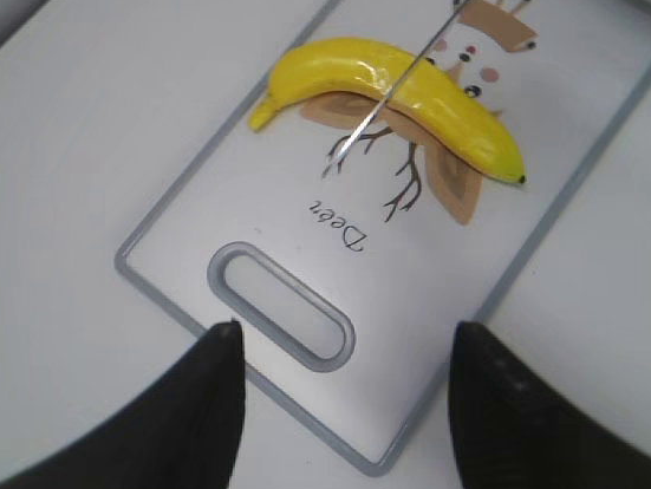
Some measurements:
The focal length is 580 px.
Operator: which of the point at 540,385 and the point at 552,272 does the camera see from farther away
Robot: point at 552,272
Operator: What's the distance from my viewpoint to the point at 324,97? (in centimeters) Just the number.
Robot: 40.4
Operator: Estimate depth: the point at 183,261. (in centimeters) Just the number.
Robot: 39.3
